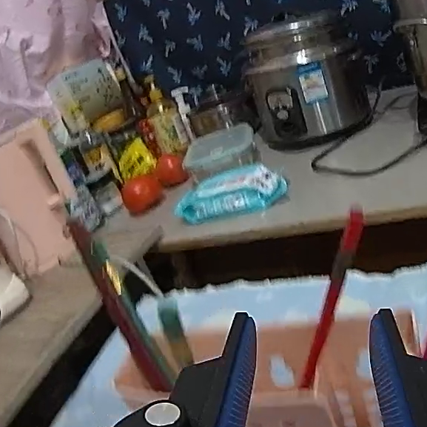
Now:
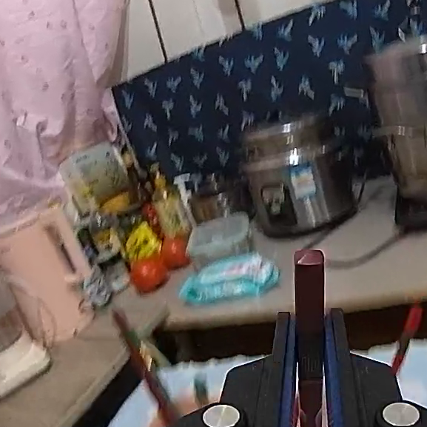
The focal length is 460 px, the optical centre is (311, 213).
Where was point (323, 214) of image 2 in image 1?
[335, 122]
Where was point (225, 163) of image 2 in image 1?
[227, 73]
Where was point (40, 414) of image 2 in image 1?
[15, 356]
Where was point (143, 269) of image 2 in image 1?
[136, 188]
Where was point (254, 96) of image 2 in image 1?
[258, 0]
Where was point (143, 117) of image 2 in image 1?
[137, 29]
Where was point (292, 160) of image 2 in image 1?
[300, 60]
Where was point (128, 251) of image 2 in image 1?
[121, 171]
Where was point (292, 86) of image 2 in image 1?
out of view
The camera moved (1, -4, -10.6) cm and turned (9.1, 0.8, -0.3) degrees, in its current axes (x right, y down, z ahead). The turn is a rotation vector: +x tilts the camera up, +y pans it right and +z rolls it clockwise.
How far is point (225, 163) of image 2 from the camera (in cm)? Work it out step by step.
In image 1: (227, 73)
Lens distortion: too large to triangulate
Depth by eye ≈ 139.6 cm
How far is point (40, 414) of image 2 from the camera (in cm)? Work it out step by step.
In image 1: (15, 356)
Lens distortion: too large to triangulate
Depth by eye ≈ 55.9 cm
